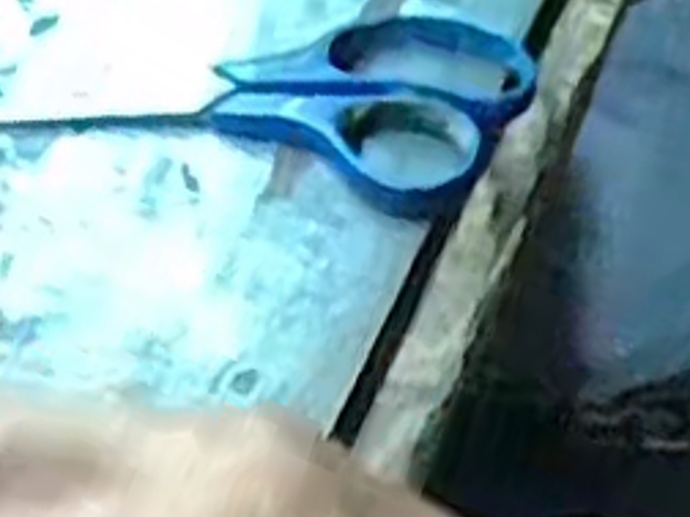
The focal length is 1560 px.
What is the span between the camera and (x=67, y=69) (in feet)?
1.605

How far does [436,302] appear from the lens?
1.425 ft

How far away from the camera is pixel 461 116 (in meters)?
0.453

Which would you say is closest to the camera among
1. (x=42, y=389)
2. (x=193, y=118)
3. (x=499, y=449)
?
(x=42, y=389)

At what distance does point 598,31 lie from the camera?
499 millimetres

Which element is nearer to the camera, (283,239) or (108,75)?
(283,239)

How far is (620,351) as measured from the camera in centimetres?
141.2

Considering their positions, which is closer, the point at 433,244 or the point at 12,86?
the point at 433,244

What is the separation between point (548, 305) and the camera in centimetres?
136.1

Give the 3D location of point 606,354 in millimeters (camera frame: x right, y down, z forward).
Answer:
(235, 86, 1409)

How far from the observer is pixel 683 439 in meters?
1.459

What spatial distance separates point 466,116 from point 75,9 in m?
0.140

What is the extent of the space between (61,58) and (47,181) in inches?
2.14

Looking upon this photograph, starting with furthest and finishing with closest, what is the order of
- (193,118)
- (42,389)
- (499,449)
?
(499,449)
(193,118)
(42,389)

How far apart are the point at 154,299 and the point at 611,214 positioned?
0.917 meters

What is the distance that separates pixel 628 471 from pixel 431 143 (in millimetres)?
1048

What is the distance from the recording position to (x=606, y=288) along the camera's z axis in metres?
1.366

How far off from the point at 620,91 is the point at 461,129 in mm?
742

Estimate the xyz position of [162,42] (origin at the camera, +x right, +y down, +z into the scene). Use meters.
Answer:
(-0.058, -0.068, 0.493)

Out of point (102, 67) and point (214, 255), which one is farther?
point (102, 67)

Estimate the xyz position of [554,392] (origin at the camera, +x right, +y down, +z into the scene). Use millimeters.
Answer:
(188, 121, 1407)

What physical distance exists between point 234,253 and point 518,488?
3.378 feet

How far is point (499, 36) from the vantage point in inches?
18.63
